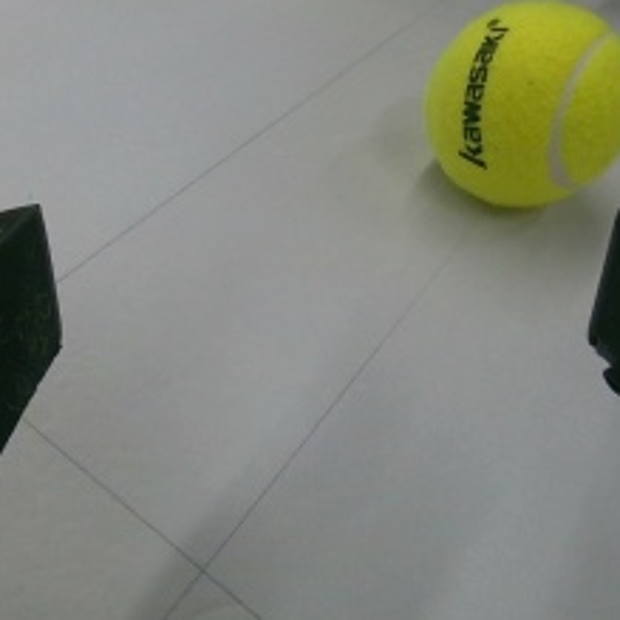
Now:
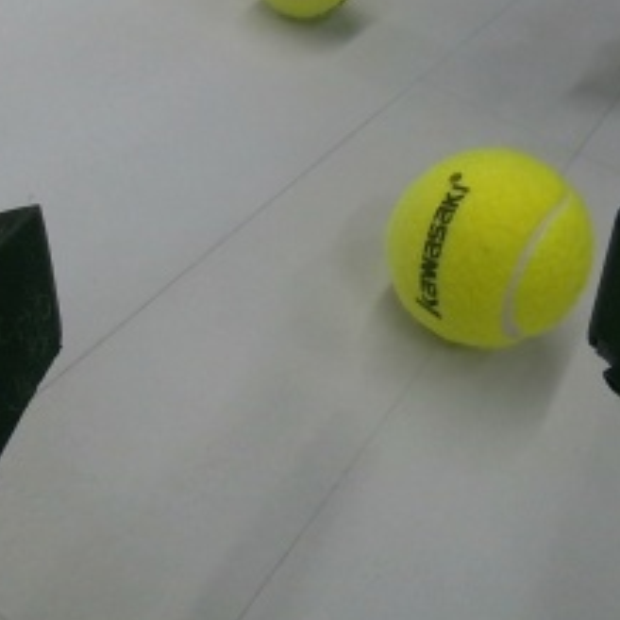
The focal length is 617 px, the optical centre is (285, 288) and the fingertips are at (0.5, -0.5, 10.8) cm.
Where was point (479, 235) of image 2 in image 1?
[523, 68]
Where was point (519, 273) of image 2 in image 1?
[565, 103]
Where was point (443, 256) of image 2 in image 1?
[485, 96]
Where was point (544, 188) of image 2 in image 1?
[586, 21]
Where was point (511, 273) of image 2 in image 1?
[557, 103]
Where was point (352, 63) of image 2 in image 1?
out of view
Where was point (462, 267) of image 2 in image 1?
[507, 103]
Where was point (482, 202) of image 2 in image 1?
[523, 37]
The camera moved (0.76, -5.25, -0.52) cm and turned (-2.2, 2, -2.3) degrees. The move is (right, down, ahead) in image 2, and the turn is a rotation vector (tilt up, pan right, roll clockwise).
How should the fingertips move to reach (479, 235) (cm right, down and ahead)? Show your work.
Same point in image 1: (523, 68)
Lens distortion: small
Without the rotation = (523, 68) rotated by (2.2, -2, 2.3) degrees = (511, 53)
Shift in y = 53 − 235 = -182 px
Pixels from centre = 53 − 288 = -235 px
Depth = (focal length × move down − pixels from centre × move ahead) / shift = (617 × (-5.25) − (-235) × (-0.52)) / (-182) = (-3239.25 − 122.2) / (-182) = -3361.45 / (-182) = 18.5 cm
Right of the camera = (x − centre x) × depth / focal length = (479 − 285) × 18.5 / 617 = 5.8 cm
Down from the camera = (y − centre y) × depth / focal length = (235 − 288) × 18.5 / 617 = -1.6 cm
Offset = (right, down, depth) − fingertips = (5.8, -1.6, 18.5) − (0.5, -0.5, 10.8) = (5.3, -1.1, 7.7) cm
Between the fingers? no
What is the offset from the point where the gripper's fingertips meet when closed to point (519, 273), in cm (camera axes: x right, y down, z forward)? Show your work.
Same point in image 1: (565, 103)
Lens distortion: small
Without the rotation = (565, 103) rotated by (2.2, -2, 2.3) degrees = (550, 91)
Shift in y = 91 − 273 = -182 px
Pixels from centre = 91 − 288 = -197 px
Depth = (focal length × move down − pixels from centre × move ahead) / shift = (617 × (-5.25) − (-197) × (-0.52)) / (-182) = (-3239.25 − 102.44) / (-182) = -3341.69 / (-182) = 18.4 cm
Right of the camera = (x − centre x) × depth / focal length = (519 − 285) × 18.4 / 617 = 7.0 cm
Down from the camera = (y − centre y) × depth / focal length = (273 − 288) × 18.4 / 617 = -0.4 cm
Offset = (right, down, depth) − fingertips = (7.0, -0.4, 18.4) − (0.5, -0.5, 10.8) = (6.5, 0.1, 7.6) cm
Between the fingers? no
